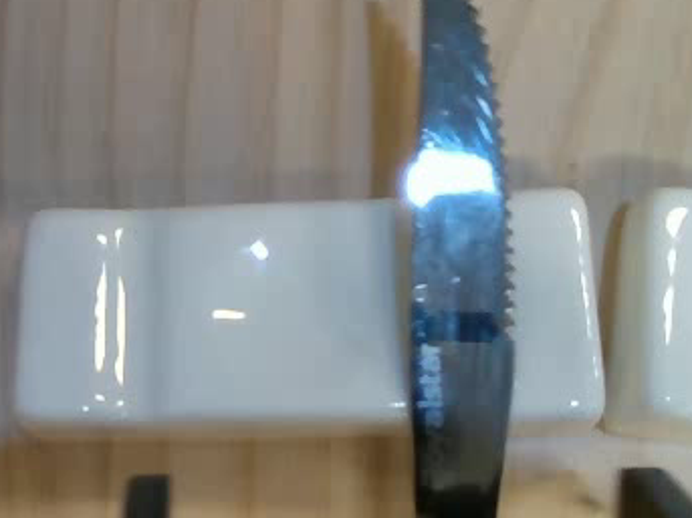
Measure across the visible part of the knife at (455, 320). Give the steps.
True size: about 1.7 cm
Opposite edges: (410, 322), (508, 319)
Apparent size = sqrt((508 - 410)^2 + (322 - 319)^2) = 98 px
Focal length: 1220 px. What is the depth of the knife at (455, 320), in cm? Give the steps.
Depth = focal length * true size / apparent size = 1220 * 1.7 / 98 = 21.2 cm
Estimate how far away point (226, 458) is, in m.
0.242
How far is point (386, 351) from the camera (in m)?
0.222
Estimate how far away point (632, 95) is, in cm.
24.0
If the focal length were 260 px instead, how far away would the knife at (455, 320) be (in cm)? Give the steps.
Depth = focal length * true size / apparent size = 260 * 1.7 / 98 = 4.5 cm
